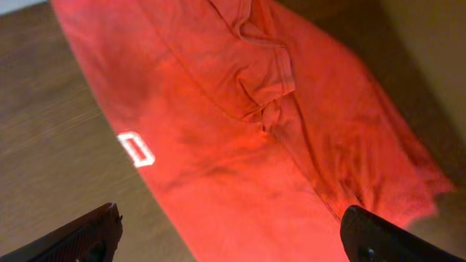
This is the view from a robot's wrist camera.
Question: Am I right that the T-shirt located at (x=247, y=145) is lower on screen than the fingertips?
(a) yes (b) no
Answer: b

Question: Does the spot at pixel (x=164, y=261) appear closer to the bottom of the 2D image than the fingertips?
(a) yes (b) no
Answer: a

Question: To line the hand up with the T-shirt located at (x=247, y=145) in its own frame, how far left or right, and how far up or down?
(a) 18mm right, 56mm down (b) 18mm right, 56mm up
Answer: a

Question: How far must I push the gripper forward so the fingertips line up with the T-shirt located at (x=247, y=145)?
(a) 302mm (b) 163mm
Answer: b

